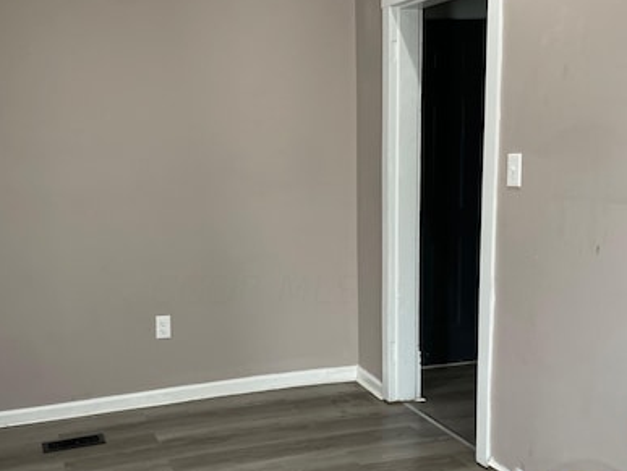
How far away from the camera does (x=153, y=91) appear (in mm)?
3679

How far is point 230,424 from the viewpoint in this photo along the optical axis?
11.8ft

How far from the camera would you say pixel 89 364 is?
370 cm

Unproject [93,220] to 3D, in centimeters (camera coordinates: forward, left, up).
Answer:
(363, 106, 7)

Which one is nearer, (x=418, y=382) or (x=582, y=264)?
(x=582, y=264)

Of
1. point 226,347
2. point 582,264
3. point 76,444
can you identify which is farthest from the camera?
point 226,347

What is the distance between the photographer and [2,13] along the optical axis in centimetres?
340

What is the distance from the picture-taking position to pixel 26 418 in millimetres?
3587

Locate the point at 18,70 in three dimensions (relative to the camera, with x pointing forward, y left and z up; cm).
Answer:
(344, 134, 75)

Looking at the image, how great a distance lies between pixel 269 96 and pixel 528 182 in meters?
1.55

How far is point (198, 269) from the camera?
385 cm

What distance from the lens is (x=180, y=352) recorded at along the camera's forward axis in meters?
3.87

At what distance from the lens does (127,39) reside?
361cm

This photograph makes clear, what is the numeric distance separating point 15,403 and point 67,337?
1.34 ft

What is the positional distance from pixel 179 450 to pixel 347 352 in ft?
4.10

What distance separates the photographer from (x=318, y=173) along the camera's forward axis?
405 centimetres

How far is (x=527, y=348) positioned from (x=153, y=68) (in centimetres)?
212

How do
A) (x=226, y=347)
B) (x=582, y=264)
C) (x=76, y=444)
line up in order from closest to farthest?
(x=582, y=264), (x=76, y=444), (x=226, y=347)

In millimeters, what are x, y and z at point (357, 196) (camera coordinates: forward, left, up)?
(4117, -227, 202)

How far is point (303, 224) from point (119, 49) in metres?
1.26

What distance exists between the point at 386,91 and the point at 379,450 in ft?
5.42

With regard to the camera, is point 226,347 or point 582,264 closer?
point 582,264

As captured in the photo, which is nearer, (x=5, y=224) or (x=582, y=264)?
(x=582, y=264)
